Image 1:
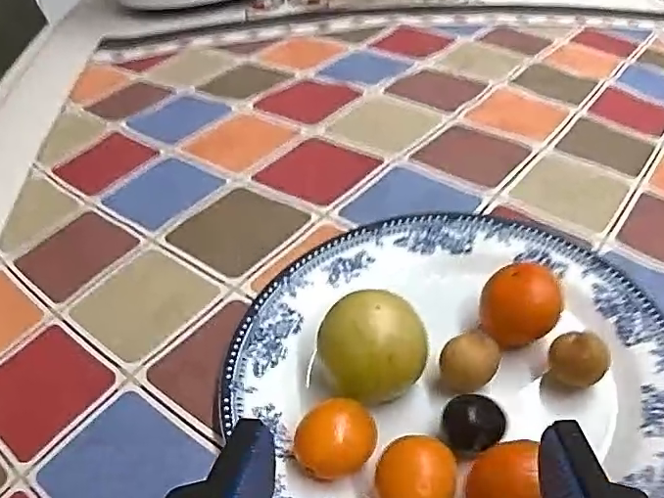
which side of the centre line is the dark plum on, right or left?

Right

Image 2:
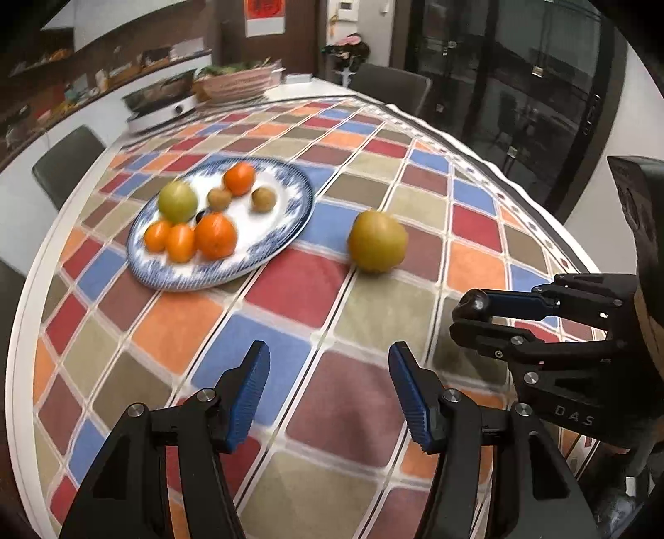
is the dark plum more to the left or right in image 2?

Right

